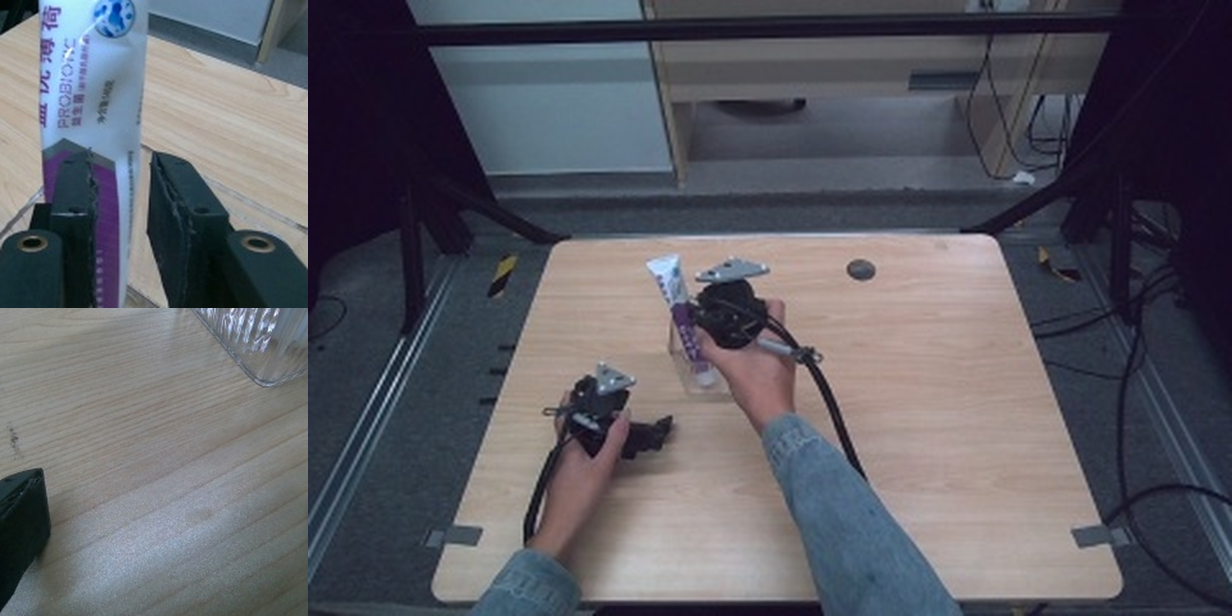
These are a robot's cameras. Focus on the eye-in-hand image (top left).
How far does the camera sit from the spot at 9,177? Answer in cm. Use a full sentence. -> The z-distance from the camera to the spot at 9,177 is 27.6 centimeters.
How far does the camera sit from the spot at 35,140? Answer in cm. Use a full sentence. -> The z-distance from the camera to the spot at 35,140 is 30.4 centimeters.
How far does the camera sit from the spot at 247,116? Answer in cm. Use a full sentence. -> The z-distance from the camera to the spot at 247,116 is 34.0 centimeters.
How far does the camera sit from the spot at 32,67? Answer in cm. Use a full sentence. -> The z-distance from the camera to the spot at 32,67 is 37.3 centimeters.
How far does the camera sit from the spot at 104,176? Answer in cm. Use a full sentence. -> The z-distance from the camera to the spot at 104,176 is 9.4 centimeters.
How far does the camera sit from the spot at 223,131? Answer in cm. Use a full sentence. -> The z-distance from the camera to the spot at 223,131 is 32.5 centimeters.
